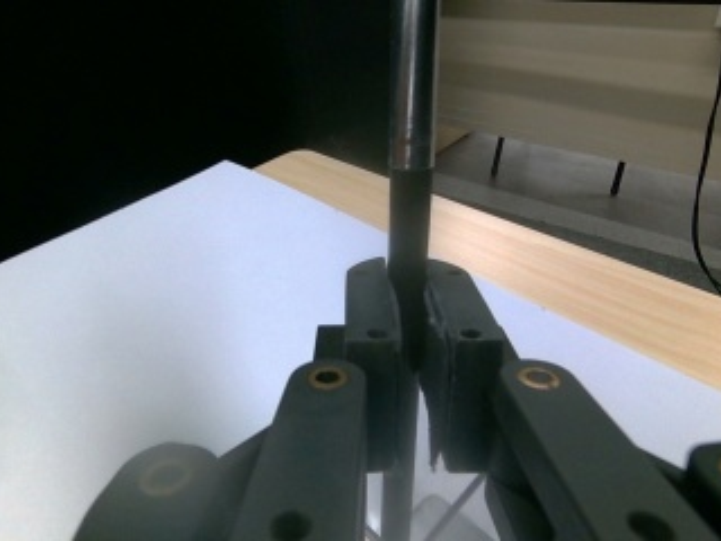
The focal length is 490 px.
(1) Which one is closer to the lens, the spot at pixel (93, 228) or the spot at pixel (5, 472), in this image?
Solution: spot at pixel (5, 472)
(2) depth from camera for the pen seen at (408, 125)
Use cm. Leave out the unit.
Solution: 9.0
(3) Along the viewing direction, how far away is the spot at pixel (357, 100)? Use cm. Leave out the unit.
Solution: 113.3
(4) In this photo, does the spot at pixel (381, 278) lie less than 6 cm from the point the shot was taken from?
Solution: no
